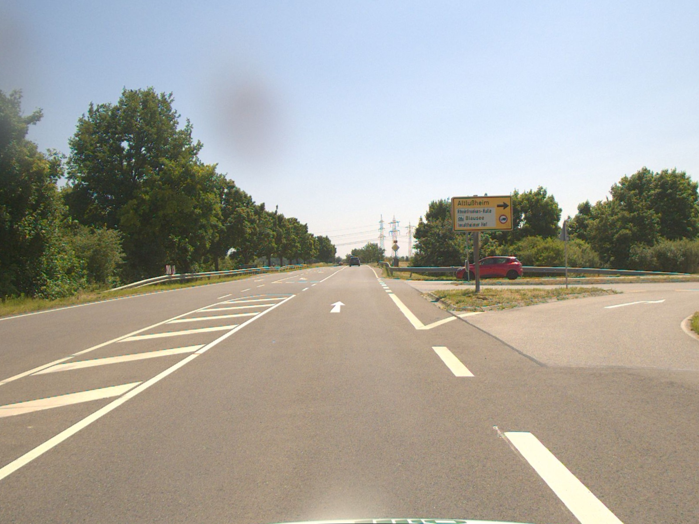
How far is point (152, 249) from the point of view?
46.5 meters

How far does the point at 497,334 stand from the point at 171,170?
35278 mm

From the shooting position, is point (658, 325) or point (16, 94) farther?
point (16, 94)

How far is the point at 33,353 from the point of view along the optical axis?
11402 millimetres

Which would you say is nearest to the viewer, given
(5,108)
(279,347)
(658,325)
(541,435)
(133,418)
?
(541,435)

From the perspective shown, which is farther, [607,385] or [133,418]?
[607,385]

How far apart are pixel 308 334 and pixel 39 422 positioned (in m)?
7.78

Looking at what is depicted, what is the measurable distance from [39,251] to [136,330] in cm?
1633

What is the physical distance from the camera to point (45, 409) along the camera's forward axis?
23.8 ft

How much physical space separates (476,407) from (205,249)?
54.7 metres

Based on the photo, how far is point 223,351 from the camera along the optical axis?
11558 millimetres

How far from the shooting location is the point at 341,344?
12.5m

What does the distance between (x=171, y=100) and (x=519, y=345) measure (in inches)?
1610

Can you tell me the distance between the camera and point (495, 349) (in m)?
11.7

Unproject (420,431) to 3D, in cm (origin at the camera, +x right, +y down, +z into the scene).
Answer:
(64, 146, 634)

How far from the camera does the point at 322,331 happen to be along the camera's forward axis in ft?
48.2

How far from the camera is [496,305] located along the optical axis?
70.4 ft

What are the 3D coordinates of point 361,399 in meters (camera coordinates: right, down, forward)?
(0.14, 1.43, 7.72)

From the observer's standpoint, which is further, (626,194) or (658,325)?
(626,194)

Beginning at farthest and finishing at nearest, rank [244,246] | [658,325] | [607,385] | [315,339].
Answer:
[244,246]
[658,325]
[315,339]
[607,385]

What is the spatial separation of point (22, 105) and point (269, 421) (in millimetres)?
27005

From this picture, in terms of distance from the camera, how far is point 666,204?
247 feet

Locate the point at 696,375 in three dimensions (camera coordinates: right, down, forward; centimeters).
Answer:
(461, 143, 922)
